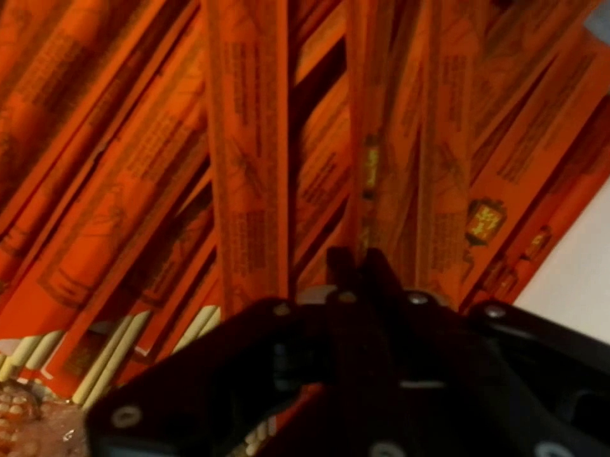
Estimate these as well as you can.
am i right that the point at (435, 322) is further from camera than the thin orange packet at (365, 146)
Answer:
no
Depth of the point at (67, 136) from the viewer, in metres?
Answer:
around 0.153m
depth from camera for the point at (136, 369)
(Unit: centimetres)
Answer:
around 19.5cm
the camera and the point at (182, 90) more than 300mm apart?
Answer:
no
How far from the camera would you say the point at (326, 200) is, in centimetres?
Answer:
around 18.2cm
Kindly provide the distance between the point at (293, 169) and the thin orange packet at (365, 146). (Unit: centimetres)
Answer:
around 3.2cm
